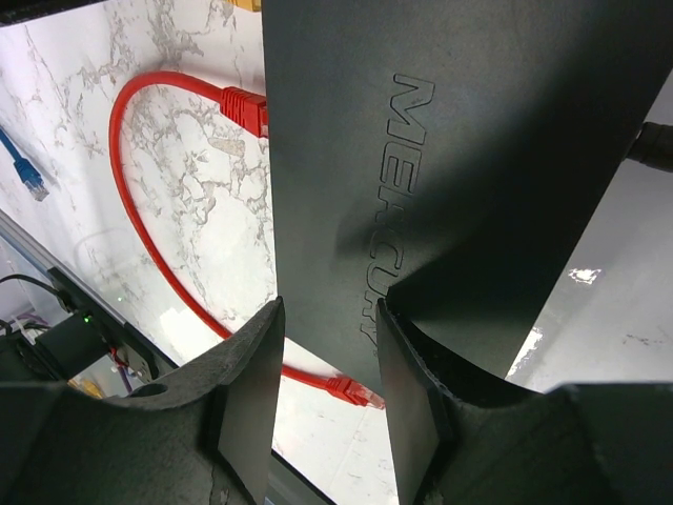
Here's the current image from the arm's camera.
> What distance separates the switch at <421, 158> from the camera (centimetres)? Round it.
11 centimetres
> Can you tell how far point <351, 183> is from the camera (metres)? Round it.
0.13 metres
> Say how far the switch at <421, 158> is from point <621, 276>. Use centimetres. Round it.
7 centimetres
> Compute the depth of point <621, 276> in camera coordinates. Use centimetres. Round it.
12 centimetres
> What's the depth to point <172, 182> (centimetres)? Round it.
24 centimetres
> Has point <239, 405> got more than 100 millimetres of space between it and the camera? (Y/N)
N
